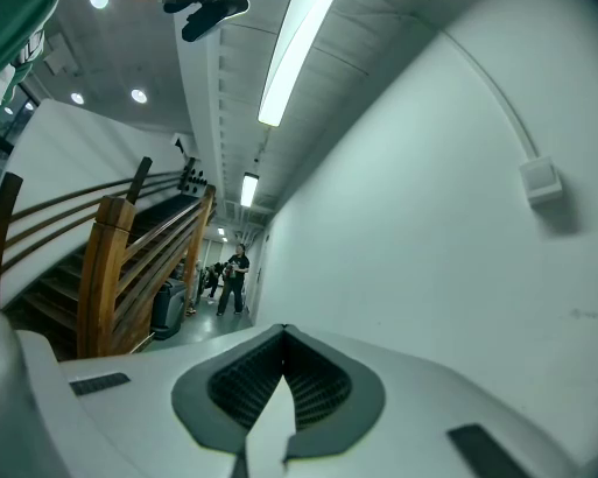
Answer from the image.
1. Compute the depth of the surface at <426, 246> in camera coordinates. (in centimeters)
around 49.3 cm
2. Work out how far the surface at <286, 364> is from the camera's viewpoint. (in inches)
around 3.7 in
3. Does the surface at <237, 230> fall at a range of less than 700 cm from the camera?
yes
